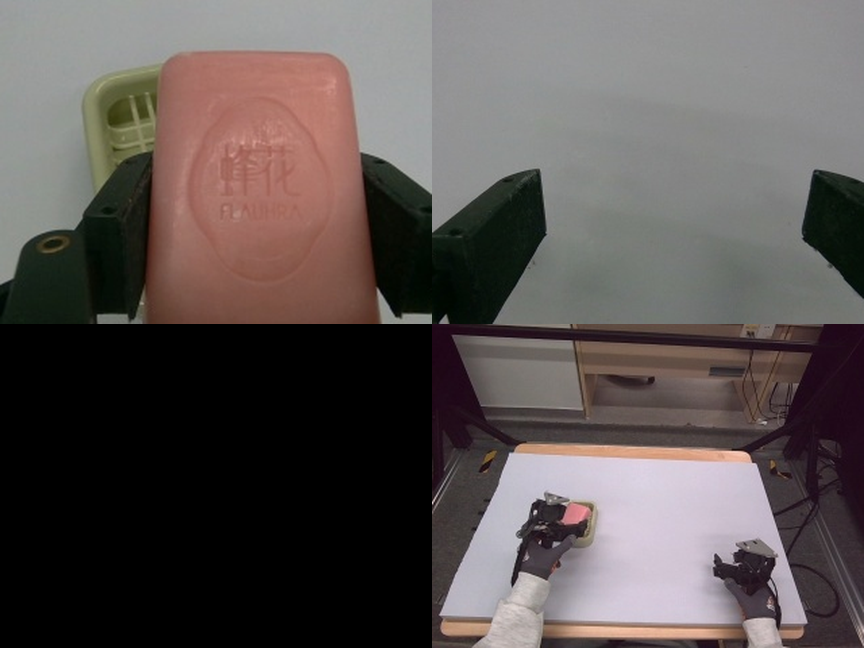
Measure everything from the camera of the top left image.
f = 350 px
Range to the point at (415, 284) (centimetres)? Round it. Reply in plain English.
From where the picture was taken, the point at (415, 284) is about 7 centimetres away.

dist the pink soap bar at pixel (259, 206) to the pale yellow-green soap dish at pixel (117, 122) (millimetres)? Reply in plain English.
In the real scene, the pink soap bar at pixel (259, 206) and the pale yellow-green soap dish at pixel (117, 122) are separated by 131 millimetres, point to point.

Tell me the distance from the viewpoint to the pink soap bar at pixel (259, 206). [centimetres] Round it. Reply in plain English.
The distance between the lens and the pink soap bar at pixel (259, 206) is 8 centimetres.

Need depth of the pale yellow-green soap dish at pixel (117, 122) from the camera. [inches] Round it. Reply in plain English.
The distance from the camera to the pale yellow-green soap dish at pixel (117, 122) is 7 inches.

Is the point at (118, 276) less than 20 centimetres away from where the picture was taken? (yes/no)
Yes

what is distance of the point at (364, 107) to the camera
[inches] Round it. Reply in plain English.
The estimated depth of the point at (364, 107) from the camera is 9 inches.

